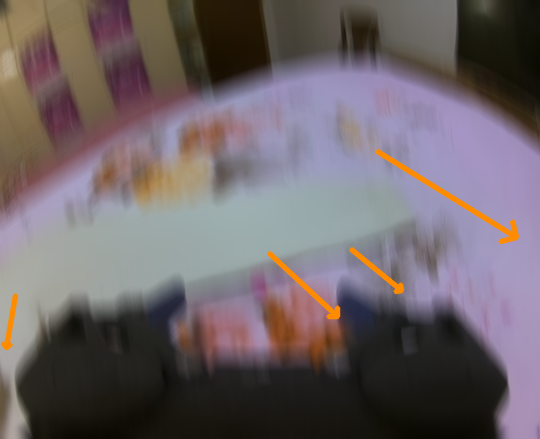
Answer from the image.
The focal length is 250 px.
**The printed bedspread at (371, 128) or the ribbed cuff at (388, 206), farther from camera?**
The printed bedspread

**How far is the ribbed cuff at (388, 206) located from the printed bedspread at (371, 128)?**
Approximately 146 mm

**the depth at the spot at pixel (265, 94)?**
Approximately 420 mm

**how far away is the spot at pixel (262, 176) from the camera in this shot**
Approximately 262 mm

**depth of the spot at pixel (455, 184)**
Approximately 214 mm

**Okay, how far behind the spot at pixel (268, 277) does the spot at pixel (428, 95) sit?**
Approximately 177 mm

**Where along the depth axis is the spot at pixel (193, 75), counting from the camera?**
Approximately 2330 mm

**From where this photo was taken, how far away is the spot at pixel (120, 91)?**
Approximately 1818 mm

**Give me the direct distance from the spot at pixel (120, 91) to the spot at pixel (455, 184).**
Approximately 2574 mm

